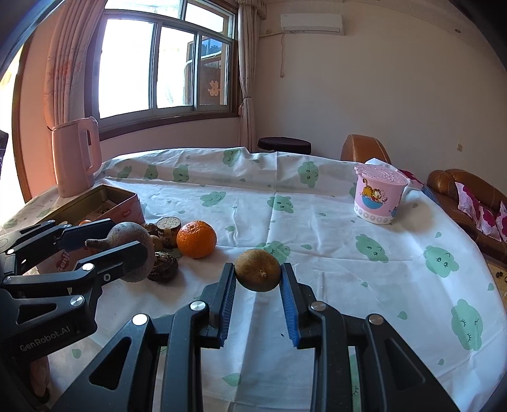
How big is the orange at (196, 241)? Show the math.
Real size ≈ 4.2 cm
Edge pixels: (190, 222), (202, 257)
Size in the image = sqrt((202 - 190)^2 + (257 - 222)^2) = 37 px
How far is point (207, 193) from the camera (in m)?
0.38
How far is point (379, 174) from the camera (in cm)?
28.0
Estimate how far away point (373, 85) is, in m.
1.56
